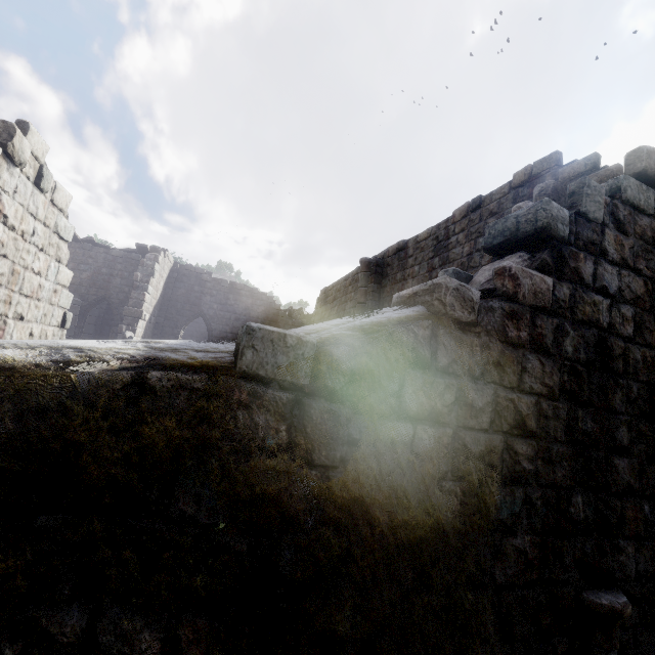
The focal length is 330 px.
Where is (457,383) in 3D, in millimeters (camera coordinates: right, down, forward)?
(1127, 482, 2828)

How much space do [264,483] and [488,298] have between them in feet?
8.27

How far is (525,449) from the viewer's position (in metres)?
3.04

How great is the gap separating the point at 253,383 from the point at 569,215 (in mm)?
3652

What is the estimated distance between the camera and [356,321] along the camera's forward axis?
2.82 m

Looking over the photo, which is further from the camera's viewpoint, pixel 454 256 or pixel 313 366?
pixel 454 256

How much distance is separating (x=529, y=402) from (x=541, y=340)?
2.10 ft

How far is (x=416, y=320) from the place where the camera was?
2.86m

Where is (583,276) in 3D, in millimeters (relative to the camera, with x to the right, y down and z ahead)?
(2764, -546, 3531)

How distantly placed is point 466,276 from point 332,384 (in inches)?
83.9

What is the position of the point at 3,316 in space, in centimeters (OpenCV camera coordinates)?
(-500, -17, 506)

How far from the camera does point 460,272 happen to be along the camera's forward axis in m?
3.58

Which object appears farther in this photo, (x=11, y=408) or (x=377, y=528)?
(x=377, y=528)

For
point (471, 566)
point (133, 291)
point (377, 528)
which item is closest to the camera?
point (377, 528)

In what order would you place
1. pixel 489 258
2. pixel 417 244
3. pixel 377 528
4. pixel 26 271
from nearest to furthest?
1. pixel 377 528
2. pixel 26 271
3. pixel 489 258
4. pixel 417 244

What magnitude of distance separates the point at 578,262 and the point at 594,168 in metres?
4.30

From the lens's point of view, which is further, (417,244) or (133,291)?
(133,291)

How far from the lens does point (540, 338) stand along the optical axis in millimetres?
3256

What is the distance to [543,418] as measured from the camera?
10.4ft

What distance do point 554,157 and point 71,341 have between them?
894 centimetres

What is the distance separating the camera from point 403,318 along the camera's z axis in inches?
110

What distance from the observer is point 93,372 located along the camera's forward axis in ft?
6.22

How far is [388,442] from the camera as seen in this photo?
252 centimetres
